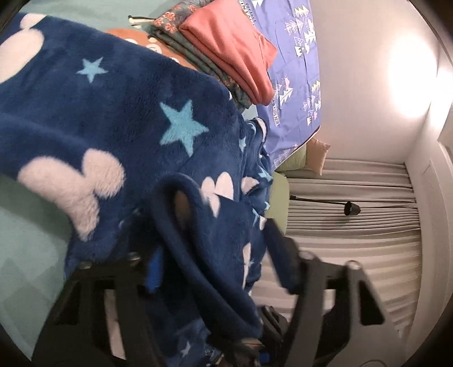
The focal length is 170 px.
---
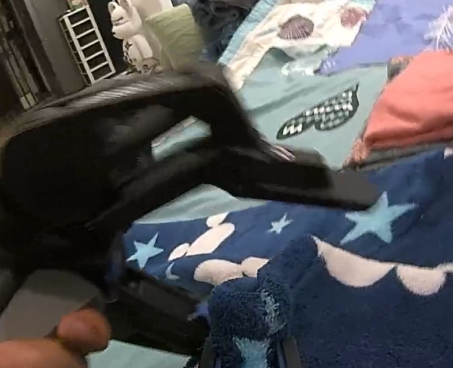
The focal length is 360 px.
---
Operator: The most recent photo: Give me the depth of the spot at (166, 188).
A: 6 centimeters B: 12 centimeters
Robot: B
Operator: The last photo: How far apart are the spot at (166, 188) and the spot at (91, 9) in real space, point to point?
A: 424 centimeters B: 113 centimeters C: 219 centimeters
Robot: A
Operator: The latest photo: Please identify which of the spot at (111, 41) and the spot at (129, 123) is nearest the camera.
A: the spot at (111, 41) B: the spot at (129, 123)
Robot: B
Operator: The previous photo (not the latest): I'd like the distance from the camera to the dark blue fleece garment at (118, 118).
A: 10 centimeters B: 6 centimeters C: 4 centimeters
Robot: A
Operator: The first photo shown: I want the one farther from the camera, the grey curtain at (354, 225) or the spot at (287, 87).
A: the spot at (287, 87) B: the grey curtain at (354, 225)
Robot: B
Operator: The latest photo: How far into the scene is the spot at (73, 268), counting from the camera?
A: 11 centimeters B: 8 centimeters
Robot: A
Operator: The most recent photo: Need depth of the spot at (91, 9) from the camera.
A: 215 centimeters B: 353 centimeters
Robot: B
